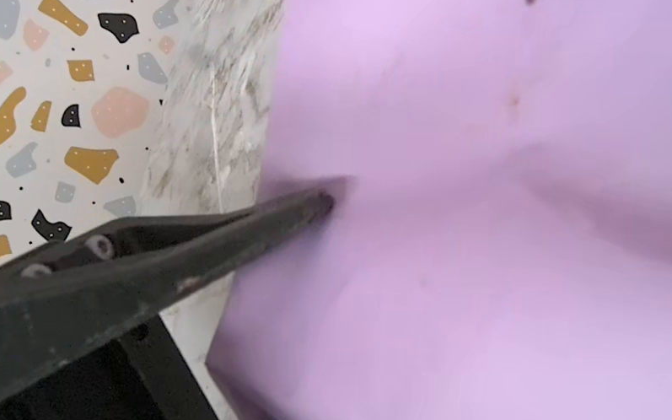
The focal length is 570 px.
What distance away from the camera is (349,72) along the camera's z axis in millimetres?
121

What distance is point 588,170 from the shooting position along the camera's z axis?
0.212 feet

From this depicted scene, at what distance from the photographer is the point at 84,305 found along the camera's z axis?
0.379 ft

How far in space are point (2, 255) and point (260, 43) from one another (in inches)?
16.79

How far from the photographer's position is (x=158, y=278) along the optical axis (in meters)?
0.12

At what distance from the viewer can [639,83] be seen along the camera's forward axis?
61mm

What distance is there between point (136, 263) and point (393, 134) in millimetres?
57

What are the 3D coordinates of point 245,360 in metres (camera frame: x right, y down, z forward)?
(-0.019, 0.031, 0.125)

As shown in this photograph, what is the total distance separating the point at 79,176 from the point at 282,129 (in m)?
0.60

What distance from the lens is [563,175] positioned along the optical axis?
68mm

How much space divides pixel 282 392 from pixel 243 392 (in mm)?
22

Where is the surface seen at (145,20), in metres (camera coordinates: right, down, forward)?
(-0.223, -0.210, 0.681)

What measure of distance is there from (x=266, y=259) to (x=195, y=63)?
0.45 m

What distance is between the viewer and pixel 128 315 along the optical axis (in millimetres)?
117

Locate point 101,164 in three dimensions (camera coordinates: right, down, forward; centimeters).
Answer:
(-27.2, -5.1, 68.1)

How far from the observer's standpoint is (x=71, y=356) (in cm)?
11.7

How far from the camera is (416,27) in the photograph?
103mm

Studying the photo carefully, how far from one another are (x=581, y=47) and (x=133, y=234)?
0.398 ft
